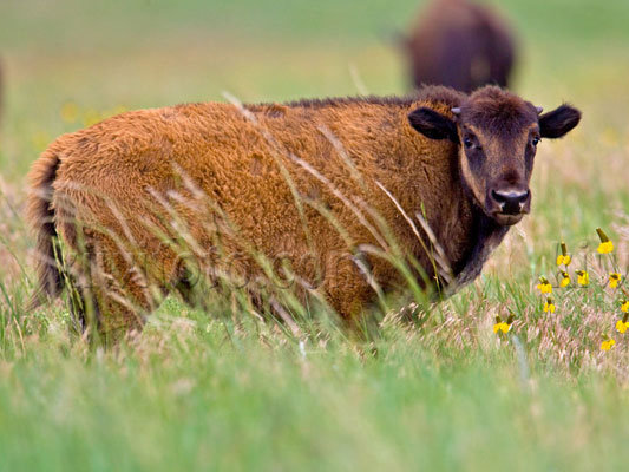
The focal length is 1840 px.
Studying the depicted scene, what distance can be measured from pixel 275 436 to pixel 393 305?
3645mm

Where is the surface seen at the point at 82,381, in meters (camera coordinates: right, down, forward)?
(-0.95, 0.60, 7.55)

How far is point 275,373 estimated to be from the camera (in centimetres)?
785

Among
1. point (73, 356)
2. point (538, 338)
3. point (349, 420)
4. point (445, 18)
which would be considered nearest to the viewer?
point (349, 420)

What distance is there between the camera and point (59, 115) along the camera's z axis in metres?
30.7

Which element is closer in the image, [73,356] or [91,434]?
[91,434]

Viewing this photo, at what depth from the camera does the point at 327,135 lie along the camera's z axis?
10.5 metres

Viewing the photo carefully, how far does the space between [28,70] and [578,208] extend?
158ft

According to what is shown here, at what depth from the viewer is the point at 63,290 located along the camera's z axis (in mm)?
9946

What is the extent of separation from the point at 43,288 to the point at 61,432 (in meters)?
3.28

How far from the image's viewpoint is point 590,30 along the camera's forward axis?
76809 millimetres

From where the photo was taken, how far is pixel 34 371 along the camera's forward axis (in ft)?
26.6

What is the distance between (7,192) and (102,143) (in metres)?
4.88

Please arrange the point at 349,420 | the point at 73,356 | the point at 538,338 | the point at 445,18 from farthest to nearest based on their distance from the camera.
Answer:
the point at 445,18 → the point at 538,338 → the point at 73,356 → the point at 349,420

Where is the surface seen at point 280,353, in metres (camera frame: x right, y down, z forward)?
(-0.17, 0.58, 9.05)

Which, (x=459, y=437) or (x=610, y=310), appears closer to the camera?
(x=459, y=437)

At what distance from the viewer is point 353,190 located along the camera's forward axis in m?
10.5

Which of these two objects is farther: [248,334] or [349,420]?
[248,334]

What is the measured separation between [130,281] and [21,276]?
1.84m

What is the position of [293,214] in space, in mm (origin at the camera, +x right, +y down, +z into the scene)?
(-118, -122, 10266)

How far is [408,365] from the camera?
336 inches

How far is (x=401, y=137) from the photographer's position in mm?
10812

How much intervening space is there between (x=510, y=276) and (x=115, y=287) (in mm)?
3129
